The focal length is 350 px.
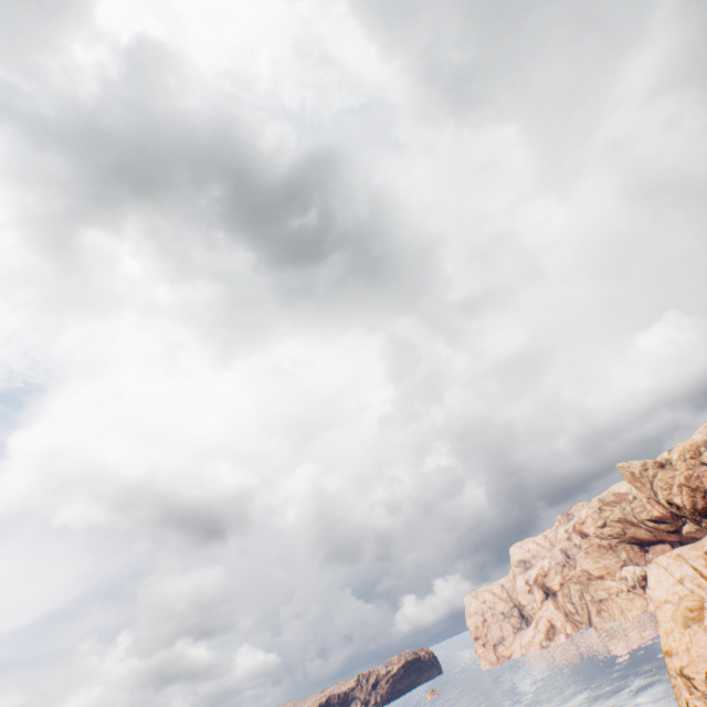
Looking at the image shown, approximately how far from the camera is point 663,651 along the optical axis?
194ft

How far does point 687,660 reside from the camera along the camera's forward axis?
185ft

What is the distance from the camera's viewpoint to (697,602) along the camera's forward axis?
186 ft

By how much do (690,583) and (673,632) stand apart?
875cm

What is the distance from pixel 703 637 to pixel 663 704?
68.3 ft

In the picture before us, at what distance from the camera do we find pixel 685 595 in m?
58.8

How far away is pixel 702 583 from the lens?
186 ft

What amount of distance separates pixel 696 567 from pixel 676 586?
250 inches

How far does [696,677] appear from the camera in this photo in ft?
180

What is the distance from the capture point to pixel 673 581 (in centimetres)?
6125

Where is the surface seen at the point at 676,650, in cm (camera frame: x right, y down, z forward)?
(5287, 4853, 5784)

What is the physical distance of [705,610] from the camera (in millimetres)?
56094

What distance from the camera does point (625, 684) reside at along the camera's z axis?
79125mm

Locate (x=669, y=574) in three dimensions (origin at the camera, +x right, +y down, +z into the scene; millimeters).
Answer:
(55677, 38964, 62188)

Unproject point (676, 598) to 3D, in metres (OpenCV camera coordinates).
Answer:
(55.04, 41.68, 60.22)
